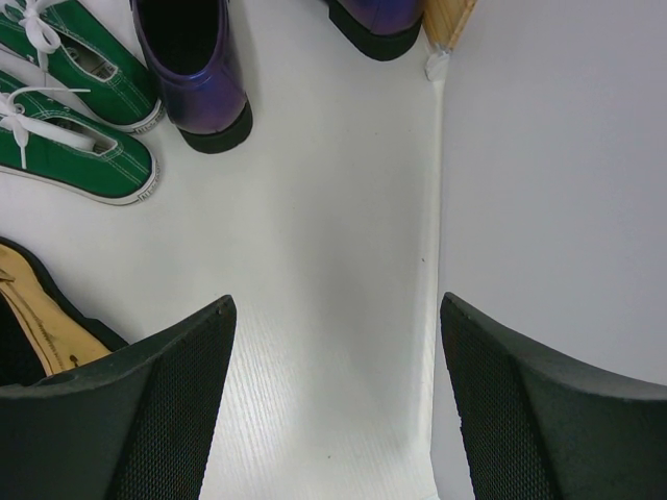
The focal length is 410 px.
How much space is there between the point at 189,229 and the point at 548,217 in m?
0.334

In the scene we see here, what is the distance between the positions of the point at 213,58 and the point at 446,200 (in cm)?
24.7

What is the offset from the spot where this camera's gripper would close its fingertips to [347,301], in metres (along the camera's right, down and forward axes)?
(0.009, 0.029, 0.241)

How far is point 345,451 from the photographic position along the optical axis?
369 millimetres

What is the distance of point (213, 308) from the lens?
0.424 feet

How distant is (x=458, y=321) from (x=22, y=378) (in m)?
0.367

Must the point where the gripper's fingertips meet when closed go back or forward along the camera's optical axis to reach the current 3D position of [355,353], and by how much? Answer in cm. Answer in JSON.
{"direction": "forward", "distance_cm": 23.4}

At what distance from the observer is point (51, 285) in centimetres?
36.5

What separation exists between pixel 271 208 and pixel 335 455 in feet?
0.778

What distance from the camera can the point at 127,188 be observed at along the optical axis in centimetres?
36.3

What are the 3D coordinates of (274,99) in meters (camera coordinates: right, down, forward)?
(-0.067, -0.156, 0.417)

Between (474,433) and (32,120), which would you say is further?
(32,120)

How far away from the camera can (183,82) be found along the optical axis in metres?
0.309

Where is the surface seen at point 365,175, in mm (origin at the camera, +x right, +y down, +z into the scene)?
(26, -77, 412)

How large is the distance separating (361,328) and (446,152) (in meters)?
0.199

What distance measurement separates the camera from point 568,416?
64 millimetres

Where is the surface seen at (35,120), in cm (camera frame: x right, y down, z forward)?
(-24.7, -10.7, 32.9)

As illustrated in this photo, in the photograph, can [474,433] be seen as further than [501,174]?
No

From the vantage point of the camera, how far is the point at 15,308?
0.982 ft

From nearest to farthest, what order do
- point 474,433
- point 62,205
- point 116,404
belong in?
1. point 116,404
2. point 474,433
3. point 62,205

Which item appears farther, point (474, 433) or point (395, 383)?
point (395, 383)

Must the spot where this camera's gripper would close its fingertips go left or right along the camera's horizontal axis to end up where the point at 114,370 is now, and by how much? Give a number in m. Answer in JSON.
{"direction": "left", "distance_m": 0.044}

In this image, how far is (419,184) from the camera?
41.4 centimetres

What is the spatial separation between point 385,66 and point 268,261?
0.791ft

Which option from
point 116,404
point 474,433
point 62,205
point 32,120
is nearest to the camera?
point 116,404

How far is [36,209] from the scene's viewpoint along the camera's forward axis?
1.259 feet

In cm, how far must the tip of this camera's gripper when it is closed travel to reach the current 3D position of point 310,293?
24.2
